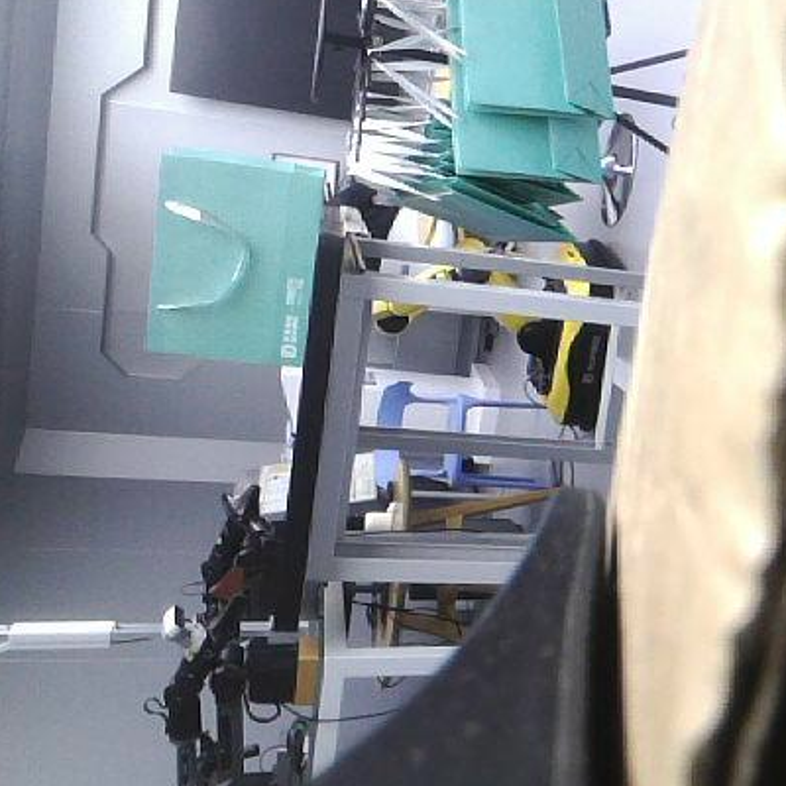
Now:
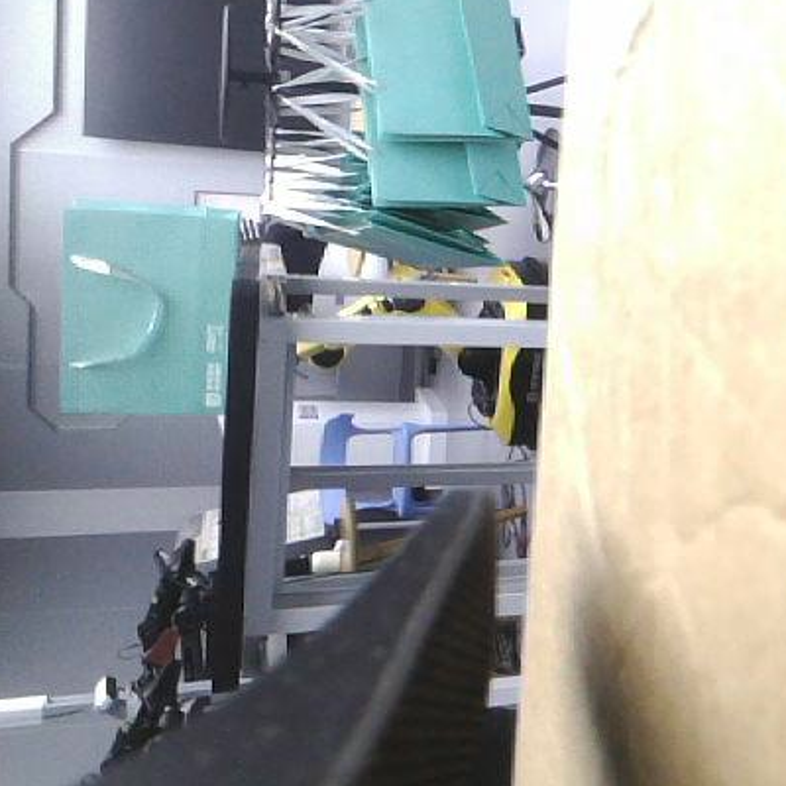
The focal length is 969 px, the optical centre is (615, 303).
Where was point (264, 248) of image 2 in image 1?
[342, 209]
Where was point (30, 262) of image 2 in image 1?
[111, 212]
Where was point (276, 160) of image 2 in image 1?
[364, 122]
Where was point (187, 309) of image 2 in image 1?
[271, 261]
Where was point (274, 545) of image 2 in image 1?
[339, 497]
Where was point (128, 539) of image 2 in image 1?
[185, 487]
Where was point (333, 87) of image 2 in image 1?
[422, 55]
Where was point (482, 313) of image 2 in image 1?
[546, 288]
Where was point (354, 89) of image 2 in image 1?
[443, 58]
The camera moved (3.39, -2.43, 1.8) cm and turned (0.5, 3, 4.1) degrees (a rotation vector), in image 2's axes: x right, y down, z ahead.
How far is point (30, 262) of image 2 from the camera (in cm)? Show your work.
Match in image 1: (111, 212)
Lens distortion: small
With the camera's turn undone = (111, 212) rotated by (-0.5, -3, -4.1) degrees = (40, 257)
Shift in x = 40 − 30 = 10 px
Pixels from centre = 40 − 615 = -575 px
Depth = (focal length × move right − pixels from centre × move ahead) ÷ shift = (969 × 3.39 − (-575) × 1.8) ÷ 10 = (3284.91 − (-1035)) ÷ 10 = 4319.91 ÷ 10 = 432.0 cm
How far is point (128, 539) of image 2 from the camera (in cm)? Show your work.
Match in image 1: (185, 487)
Lens distortion: small
With the camera's turn undone = (185, 487) rotated by (-0.5, -3, -4.1) degrees = (137, 533)
Shift in x = 137 − 128 = 9 px, too small to triangulate
Depth ≈ 456.4 cm
